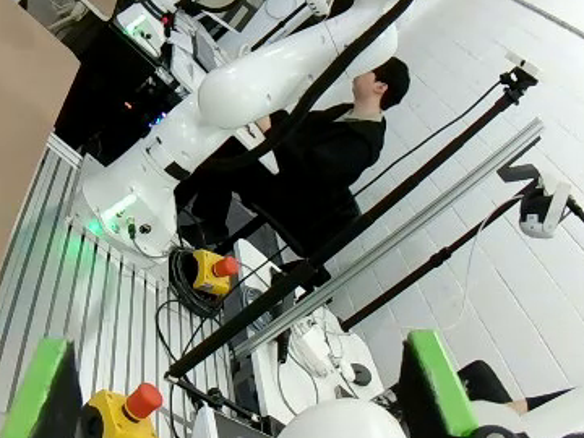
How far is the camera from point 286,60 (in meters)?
0.926

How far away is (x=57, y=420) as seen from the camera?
0.118m

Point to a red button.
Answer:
(146, 398)

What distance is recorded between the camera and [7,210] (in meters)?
0.621

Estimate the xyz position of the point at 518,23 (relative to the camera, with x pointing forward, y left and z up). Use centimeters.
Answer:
(287.3, -122.3, 102.0)

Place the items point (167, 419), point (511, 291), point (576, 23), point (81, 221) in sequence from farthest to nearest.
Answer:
point (576, 23), point (511, 291), point (81, 221), point (167, 419)

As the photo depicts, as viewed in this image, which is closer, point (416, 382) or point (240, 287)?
point (416, 382)

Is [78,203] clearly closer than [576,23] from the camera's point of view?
Yes

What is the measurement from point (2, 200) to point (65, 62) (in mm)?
503

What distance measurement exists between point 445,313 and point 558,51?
1.370m

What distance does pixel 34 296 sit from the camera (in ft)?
2.529

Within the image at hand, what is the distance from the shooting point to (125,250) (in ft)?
3.373

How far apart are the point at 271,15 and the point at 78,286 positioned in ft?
9.660

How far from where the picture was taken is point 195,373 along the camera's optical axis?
0.982 metres

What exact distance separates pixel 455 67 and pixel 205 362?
254.1 cm

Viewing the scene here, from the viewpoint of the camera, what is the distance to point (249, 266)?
134.5cm

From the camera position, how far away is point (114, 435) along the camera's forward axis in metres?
0.643

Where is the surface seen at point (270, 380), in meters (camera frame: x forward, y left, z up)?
(1.051, 0.037, -0.295)
